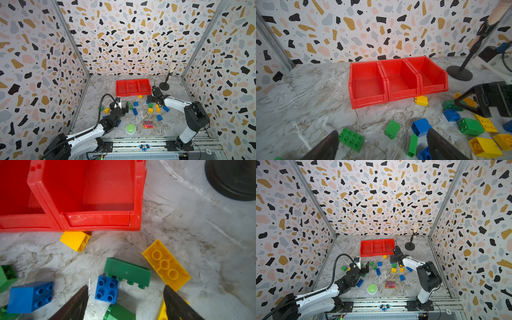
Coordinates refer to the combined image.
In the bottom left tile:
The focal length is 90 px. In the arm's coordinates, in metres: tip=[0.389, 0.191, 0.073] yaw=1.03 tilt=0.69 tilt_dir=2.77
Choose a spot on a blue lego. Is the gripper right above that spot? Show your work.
Blue lego: pixel (107, 288)
Spot straight below the gripper: (127, 283)
Error right in the picture ~ -0.032 m
Error up in the picture ~ -0.010 m
Picture right, in the arm's axes = (cos(yaw), sin(yaw)) = (cos(1.03), sin(1.03)) = (0.515, 0.857)
Picture up, in the arm's axes = (-sin(yaw), cos(yaw)) = (-0.857, 0.515)
Move = error right * picture right + error up * picture up = -0.032 * (0.515, 0.857) + (-0.010) * (-0.857, 0.515) = (-0.008, -0.033) m
Target = tip + move = (0.389, 0.191) + (-0.008, -0.033) = (0.381, 0.158) m
Distance to move = sqrt((-0.008)**2 + (-0.033)**2) = 0.034 m
Lined up (within 0.02 m)? 0.034 >= 0.02, so no
